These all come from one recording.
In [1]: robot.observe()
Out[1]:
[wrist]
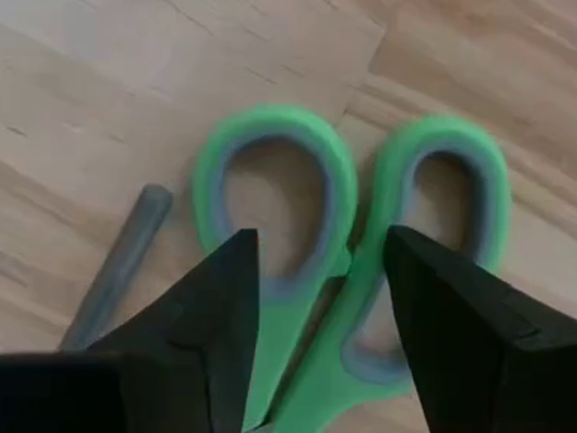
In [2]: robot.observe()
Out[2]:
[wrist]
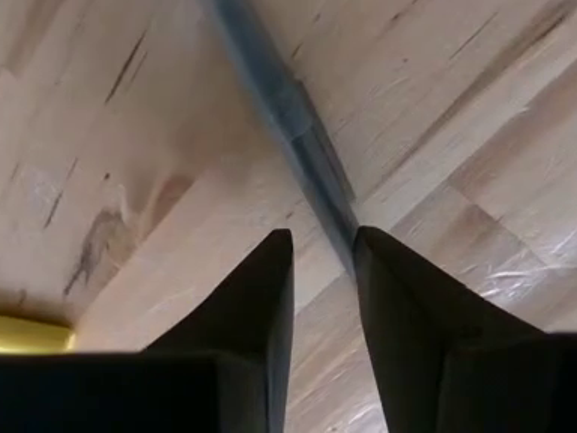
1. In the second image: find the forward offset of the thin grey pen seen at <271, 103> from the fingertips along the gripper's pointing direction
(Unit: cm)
0.6
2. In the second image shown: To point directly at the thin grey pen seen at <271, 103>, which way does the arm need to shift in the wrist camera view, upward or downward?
up
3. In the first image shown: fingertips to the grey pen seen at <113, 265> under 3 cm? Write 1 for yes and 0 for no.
0
